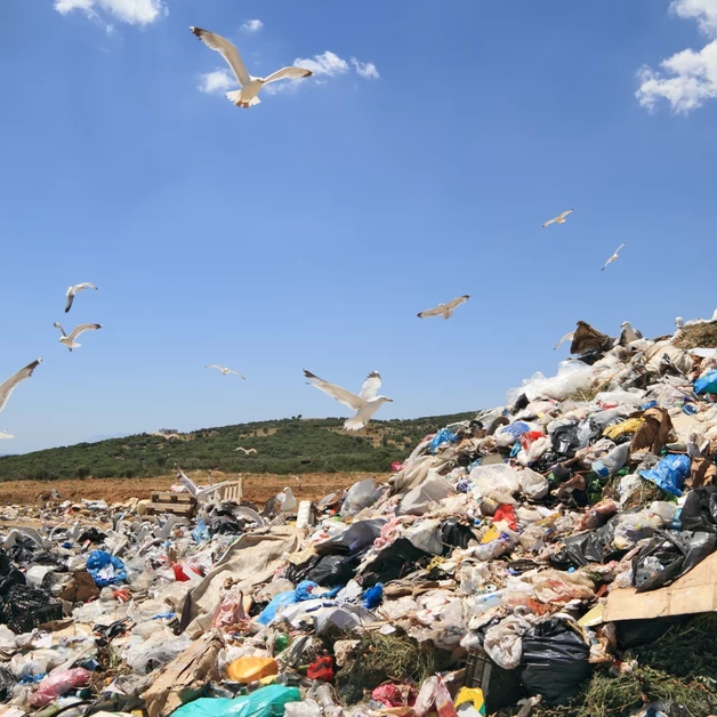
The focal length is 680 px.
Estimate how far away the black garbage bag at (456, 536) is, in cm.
515.2
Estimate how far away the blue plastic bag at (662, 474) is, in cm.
486.3
